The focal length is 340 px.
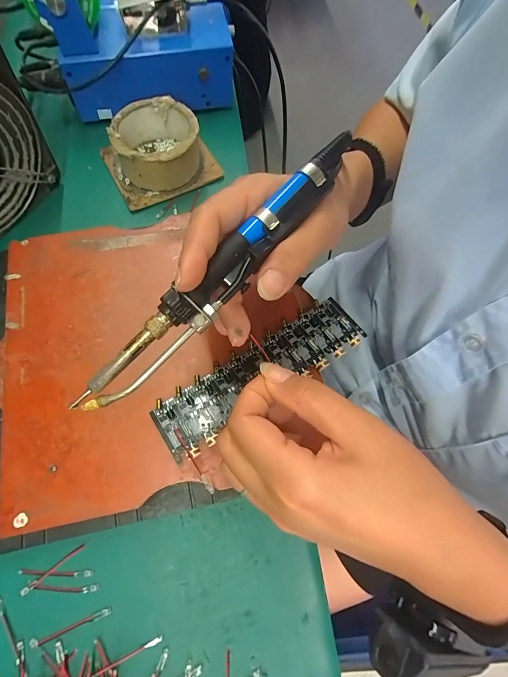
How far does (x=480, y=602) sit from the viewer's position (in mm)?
172

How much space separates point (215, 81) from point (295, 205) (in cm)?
28.7

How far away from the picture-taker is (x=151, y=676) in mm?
212

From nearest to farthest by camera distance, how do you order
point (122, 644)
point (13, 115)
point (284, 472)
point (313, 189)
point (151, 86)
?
point (284, 472) → point (313, 189) → point (122, 644) → point (13, 115) → point (151, 86)

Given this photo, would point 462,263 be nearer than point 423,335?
Yes

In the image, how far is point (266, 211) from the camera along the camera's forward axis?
190mm

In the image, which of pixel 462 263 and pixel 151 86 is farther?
pixel 151 86

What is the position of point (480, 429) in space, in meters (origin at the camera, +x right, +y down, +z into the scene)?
(0.138, 0.056, 0.230)

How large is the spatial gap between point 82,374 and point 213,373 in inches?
3.81

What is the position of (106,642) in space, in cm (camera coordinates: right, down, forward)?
(-9.6, 19.4, 21.5)

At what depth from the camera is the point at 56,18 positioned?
0.29 meters

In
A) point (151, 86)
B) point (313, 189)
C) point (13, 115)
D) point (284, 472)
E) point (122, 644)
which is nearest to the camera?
point (284, 472)

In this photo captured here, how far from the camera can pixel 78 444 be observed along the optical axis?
0.23m

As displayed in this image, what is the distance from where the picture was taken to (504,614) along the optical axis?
6.62 inches

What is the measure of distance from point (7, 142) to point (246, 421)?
312 mm

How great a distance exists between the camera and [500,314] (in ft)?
0.68

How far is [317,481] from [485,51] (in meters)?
0.24

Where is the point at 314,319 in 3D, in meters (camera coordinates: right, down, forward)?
(0.045, -0.015, 0.272)

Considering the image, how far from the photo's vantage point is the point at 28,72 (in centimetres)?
33.0

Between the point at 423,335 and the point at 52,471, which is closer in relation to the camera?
the point at 52,471

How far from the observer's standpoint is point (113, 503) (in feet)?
0.71

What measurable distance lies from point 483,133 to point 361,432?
17.9 centimetres

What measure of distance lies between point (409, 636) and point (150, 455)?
16.9 centimetres
